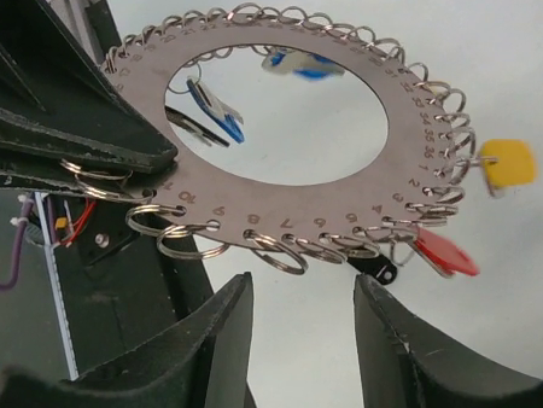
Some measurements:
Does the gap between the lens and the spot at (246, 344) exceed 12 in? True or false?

false

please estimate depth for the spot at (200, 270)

43.8 cm

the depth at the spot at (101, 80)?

16.8 cm

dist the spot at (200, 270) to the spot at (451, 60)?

28.8 cm

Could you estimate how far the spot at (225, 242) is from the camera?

14.3 cm

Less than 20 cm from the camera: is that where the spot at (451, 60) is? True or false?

false

